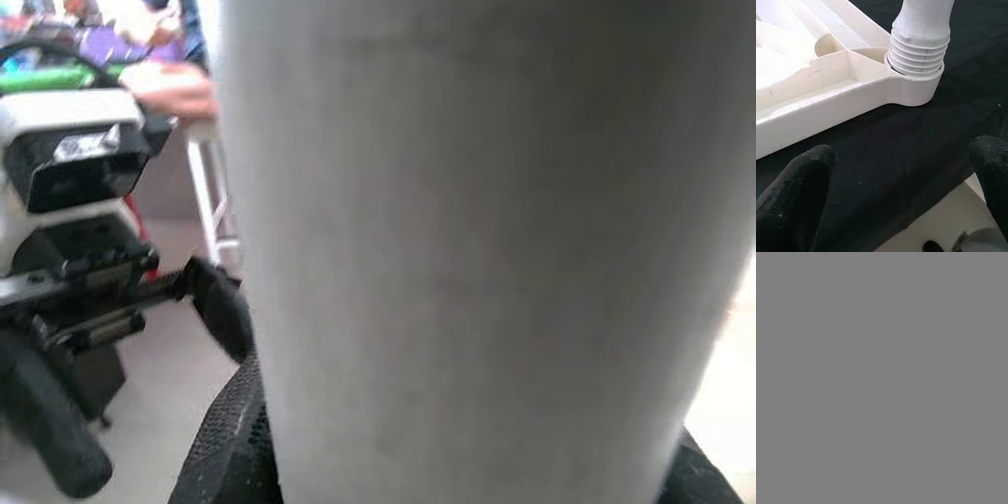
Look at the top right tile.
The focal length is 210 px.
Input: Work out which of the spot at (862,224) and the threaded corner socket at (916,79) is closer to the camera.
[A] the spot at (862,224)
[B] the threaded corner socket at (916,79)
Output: A
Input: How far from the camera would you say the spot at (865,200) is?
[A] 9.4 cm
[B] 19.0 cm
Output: B
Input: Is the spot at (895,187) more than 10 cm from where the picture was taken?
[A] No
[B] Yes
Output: B
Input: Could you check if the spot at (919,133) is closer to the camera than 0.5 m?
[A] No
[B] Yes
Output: B
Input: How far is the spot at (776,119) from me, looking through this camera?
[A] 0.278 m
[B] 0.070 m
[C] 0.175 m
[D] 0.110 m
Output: C
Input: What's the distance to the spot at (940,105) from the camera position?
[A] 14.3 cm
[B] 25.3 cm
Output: B
